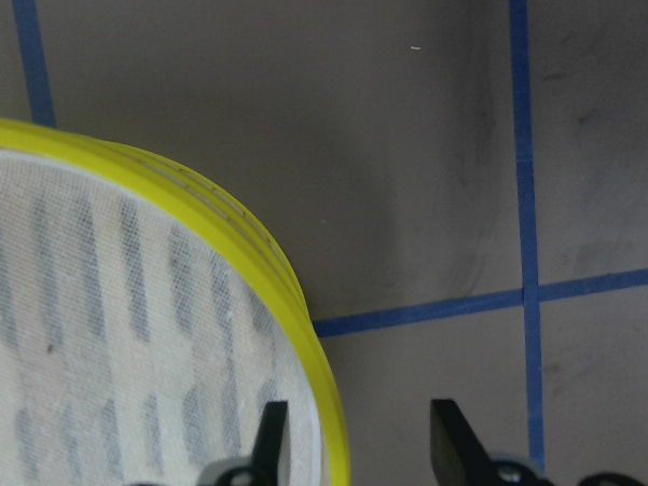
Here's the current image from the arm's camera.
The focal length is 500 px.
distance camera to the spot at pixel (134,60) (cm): 23.7
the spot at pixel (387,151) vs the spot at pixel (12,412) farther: spot at pixel (387,151)
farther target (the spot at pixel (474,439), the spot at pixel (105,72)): spot at pixel (105,72)
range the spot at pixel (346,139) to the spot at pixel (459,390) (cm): 15.8
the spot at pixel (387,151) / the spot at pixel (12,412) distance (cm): 19.9
